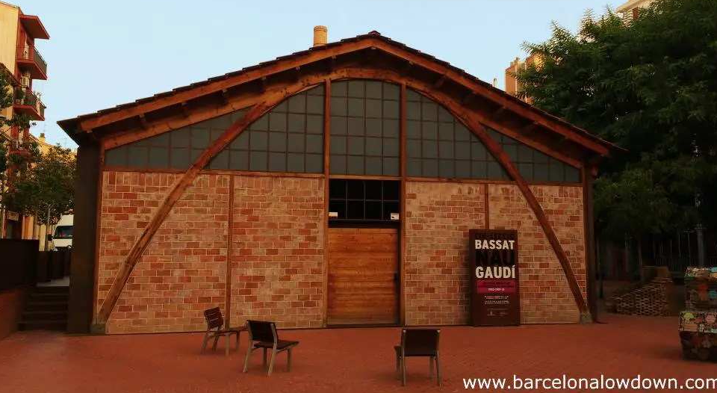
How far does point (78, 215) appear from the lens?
44.8 feet

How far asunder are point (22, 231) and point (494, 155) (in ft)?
129

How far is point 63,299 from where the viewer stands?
51.0ft

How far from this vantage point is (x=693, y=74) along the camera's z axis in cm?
1982

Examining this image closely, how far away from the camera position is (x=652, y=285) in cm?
1922

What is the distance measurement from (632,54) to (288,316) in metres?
16.0

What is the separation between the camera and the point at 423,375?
9.22 m

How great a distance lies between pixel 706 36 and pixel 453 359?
15.6 metres

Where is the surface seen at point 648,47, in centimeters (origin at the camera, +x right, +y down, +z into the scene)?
(1020, -524, 2137)

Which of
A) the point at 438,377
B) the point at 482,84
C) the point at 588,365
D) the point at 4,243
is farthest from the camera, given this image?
the point at 482,84

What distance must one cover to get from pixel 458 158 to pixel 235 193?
5.86m

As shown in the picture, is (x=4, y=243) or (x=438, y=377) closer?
(x=438, y=377)

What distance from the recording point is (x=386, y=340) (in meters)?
13.1

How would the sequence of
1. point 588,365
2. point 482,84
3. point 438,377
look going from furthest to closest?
point 482,84 → point 588,365 → point 438,377

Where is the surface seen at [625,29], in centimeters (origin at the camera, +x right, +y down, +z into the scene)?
(1055, -660, 2404)

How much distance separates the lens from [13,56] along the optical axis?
41008 millimetres

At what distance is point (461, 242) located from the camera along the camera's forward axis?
619 inches

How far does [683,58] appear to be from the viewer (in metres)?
20.6

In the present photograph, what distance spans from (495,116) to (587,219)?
3741 mm

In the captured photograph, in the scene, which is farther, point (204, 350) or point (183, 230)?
point (183, 230)

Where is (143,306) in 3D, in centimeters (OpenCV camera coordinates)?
(-488, 249, 1380)

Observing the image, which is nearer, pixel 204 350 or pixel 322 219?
pixel 204 350

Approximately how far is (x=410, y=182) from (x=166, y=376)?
837 centimetres
